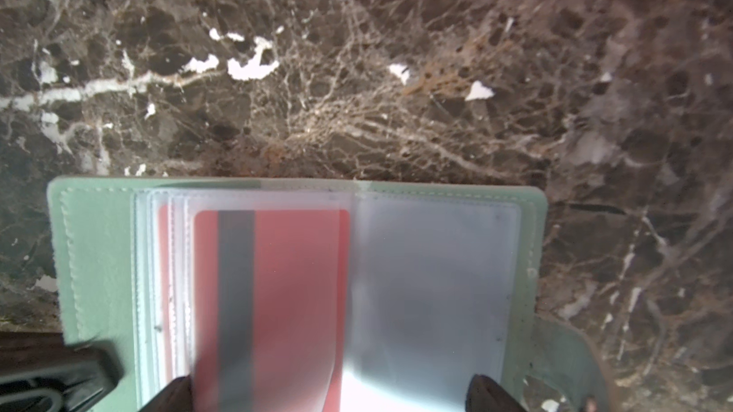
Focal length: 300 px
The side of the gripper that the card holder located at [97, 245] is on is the left.
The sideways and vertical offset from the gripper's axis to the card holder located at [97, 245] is 6.5 centimetres to the left and 4.3 centimetres up.
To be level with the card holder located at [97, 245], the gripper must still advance 1.3 centimetres.
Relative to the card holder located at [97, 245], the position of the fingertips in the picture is lower.
